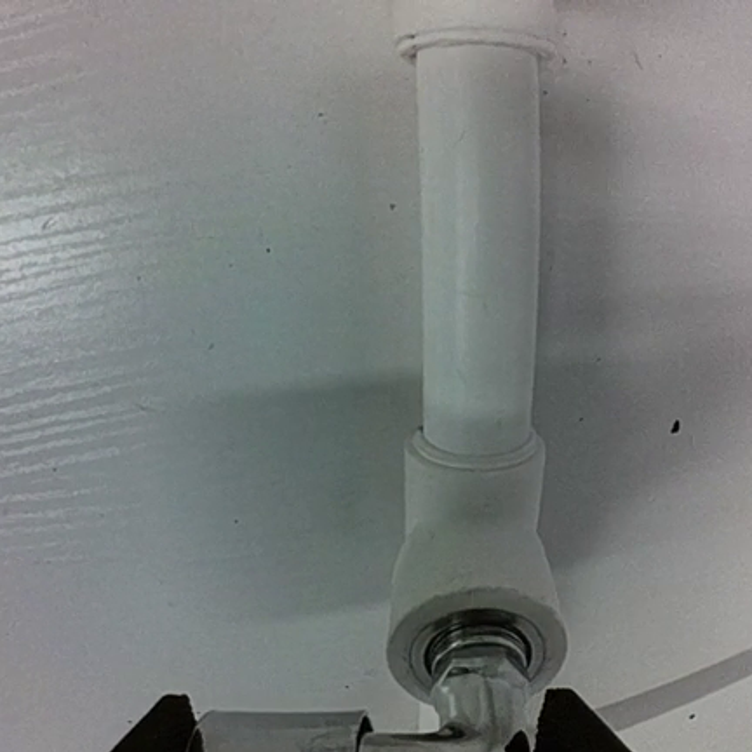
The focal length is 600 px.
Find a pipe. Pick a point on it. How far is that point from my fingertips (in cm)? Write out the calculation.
Where the fingertips would meet: at (383, 718), depth ≈ 9.4 cm
Pipe: at (477, 87), depth ≈ 10.2 cm
Ahead = object depth - fingertip depth = 10.2 - 9.4 = 0.8 cm
Right of the fingertips ≈ 1.8 cm
Down from the fingertips ≈ -11.5 cm
Total distance = sqrt(ahead^2 + right^2 + down^2) = sqrt(0.8^2 + 1.8^2 + (-11.5)^2) = 11.7 cm
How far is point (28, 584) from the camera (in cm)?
14.4
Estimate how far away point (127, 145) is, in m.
0.113
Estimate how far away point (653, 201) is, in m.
0.147
